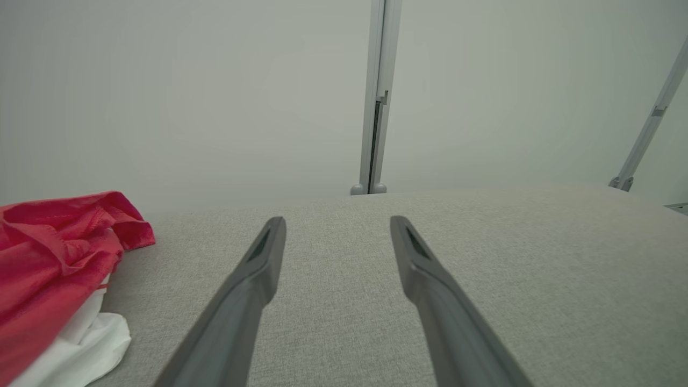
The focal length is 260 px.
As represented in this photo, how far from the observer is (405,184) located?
0.82m

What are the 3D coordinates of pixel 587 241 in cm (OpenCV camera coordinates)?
(33.8, 4.9, 35.3)

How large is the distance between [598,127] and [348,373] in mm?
1164

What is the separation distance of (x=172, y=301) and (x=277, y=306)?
9.8cm

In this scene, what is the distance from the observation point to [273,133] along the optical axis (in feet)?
2.22

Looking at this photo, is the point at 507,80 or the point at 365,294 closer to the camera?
the point at 365,294

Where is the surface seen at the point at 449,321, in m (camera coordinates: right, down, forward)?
(0.026, 0.029, 0.065)

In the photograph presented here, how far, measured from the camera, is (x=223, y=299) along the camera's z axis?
6.9 centimetres

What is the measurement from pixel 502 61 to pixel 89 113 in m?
1.03

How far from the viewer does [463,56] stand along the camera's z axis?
26.58 inches

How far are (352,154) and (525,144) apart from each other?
0.57m

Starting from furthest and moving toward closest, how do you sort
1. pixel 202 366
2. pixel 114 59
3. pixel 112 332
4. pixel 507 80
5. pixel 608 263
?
pixel 507 80 > pixel 114 59 > pixel 608 263 > pixel 112 332 > pixel 202 366

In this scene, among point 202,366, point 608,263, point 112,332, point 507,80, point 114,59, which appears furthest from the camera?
point 507,80

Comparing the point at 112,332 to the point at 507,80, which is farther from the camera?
the point at 507,80

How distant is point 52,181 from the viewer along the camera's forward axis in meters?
0.61

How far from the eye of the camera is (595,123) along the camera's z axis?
850 mm

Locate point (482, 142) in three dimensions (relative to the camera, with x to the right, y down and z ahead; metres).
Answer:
(0.426, -0.197, 0.804)

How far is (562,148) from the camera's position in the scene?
87.2 cm

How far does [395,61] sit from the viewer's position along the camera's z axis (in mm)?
652

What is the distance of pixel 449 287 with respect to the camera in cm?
7.3

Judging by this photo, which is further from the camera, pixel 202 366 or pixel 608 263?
pixel 608 263

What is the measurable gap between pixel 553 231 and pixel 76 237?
0.54 m

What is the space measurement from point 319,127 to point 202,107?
0.921ft
